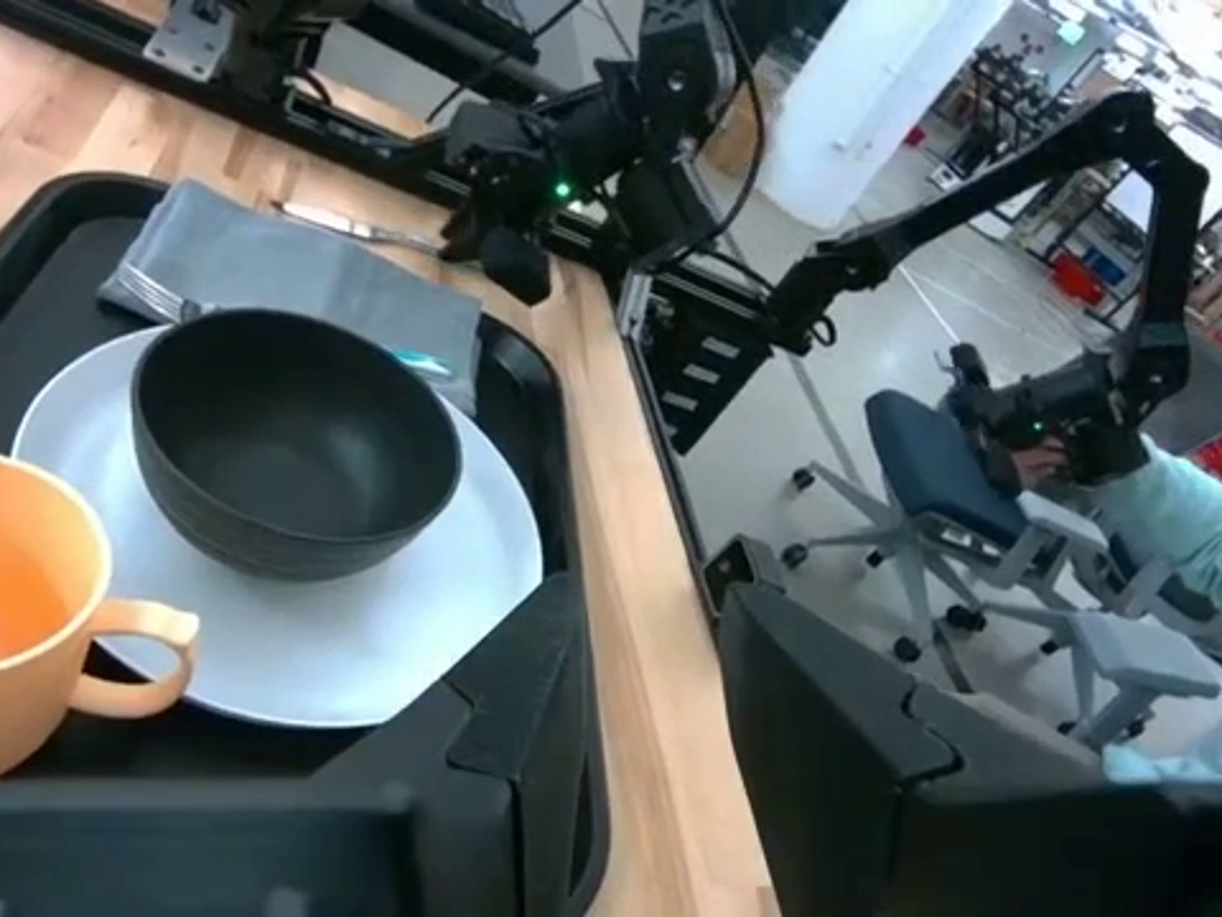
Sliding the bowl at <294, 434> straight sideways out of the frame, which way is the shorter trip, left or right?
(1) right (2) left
(2)
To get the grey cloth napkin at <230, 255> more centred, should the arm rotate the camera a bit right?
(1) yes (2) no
(2)
